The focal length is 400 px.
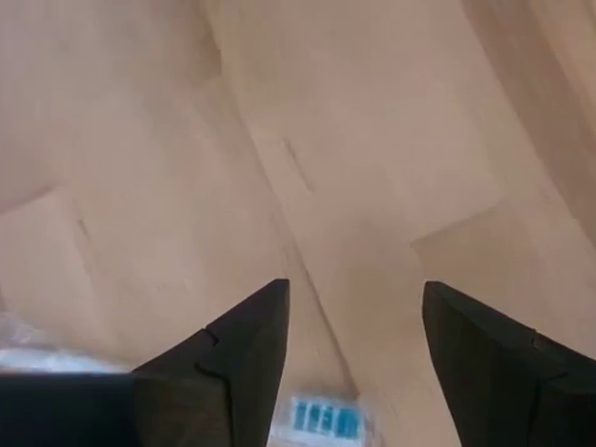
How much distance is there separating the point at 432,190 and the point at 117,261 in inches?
5.63

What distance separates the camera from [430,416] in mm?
166

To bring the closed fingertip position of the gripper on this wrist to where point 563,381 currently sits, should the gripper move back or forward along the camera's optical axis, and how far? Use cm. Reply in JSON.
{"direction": "back", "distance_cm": 5.2}

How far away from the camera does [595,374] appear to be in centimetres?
5.8

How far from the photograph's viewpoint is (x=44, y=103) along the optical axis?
195 millimetres

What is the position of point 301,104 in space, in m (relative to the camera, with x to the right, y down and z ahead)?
(0.002, -0.053, 0.181)

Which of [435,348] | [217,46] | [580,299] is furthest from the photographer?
[217,46]

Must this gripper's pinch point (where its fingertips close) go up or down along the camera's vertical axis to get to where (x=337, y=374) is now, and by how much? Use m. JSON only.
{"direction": "down", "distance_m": 0.045}

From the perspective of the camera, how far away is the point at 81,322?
0.186 meters

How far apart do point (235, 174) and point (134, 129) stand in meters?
0.051

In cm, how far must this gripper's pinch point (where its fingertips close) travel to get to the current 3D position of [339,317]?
6.9

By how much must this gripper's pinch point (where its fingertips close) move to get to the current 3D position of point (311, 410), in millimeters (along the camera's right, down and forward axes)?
(-13, 56, 55)

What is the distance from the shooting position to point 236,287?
17.9cm

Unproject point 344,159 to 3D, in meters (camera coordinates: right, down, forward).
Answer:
(0.021, -0.028, 0.177)

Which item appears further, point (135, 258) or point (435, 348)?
point (135, 258)

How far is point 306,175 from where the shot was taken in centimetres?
17.9

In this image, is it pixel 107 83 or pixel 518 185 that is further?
pixel 107 83

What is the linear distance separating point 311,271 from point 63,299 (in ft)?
0.367

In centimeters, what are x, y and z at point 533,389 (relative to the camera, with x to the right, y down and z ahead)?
(3.6, 2.6, 5.9)

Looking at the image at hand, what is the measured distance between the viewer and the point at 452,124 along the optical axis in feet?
0.567

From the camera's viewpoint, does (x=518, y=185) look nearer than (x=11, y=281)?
Yes

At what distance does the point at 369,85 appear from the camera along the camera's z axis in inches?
7.01

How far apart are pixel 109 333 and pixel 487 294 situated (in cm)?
16.6

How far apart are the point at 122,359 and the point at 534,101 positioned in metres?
0.214

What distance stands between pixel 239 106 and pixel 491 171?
0.115m

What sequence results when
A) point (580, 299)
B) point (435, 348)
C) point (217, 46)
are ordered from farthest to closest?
point (217, 46) → point (580, 299) → point (435, 348)

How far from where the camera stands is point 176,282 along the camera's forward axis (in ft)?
0.598
